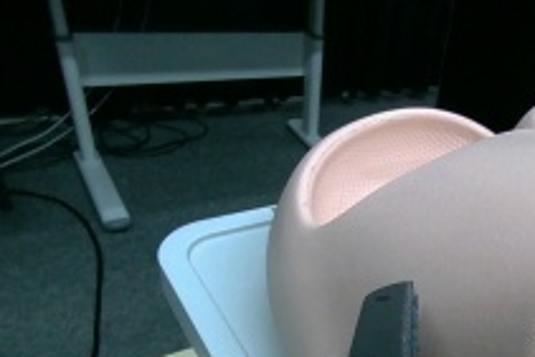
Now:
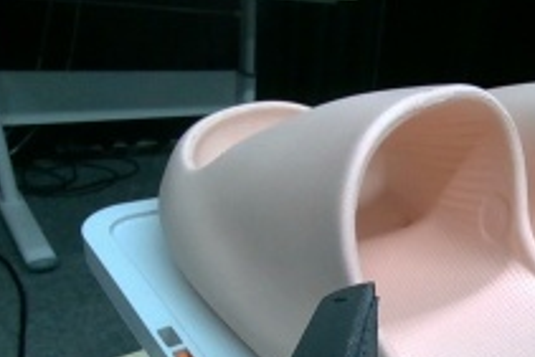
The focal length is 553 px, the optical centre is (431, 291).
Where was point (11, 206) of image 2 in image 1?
[90, 166]
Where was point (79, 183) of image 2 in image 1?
[152, 144]
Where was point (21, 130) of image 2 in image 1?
[100, 91]
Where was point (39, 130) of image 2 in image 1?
[116, 91]
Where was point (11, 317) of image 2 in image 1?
[89, 275]
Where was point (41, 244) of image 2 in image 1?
[117, 204]
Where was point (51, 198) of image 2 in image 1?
[126, 159]
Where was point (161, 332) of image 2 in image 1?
out of view
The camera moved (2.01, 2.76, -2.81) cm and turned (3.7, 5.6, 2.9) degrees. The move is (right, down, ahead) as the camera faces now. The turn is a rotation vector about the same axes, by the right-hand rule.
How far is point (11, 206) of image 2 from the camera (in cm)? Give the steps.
Match in image 1: (90, 166)
Lens distortion: small
Without the rotation = (90, 166) rotated by (-3.7, -5.6, -2.9) degrees = (10, 215)
Shift in y = 215 - 206 = 9 px, too small to triangulate
Estimated depth ≈ 157.6 cm
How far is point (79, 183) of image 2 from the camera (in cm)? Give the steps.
Match in image 1: (152, 144)
Lens distortion: small
Without the rotation = (152, 144) rotated by (-3.7, -5.6, -2.9) degrees = (79, 191)
Shift in y = 191 - 183 = 8 px, too small to triangulate
Estimated depth ≈ 181.9 cm
